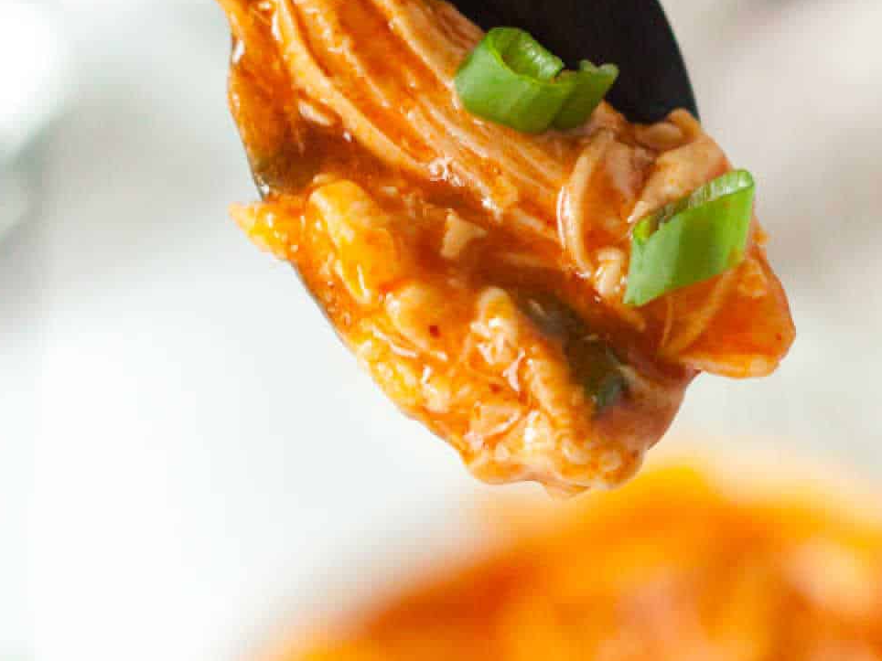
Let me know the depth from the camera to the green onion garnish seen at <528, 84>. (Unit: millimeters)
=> The depth is 211mm.
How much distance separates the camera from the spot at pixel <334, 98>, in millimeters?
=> It's 216mm away.
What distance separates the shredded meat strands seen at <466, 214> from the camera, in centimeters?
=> The camera is 21.5cm from the shredded meat strands seen at <466, 214>.
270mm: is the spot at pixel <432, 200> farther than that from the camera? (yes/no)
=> no
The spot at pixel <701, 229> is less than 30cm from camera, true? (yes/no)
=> yes
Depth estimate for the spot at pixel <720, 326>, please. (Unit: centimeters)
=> 21.0cm, roughly.
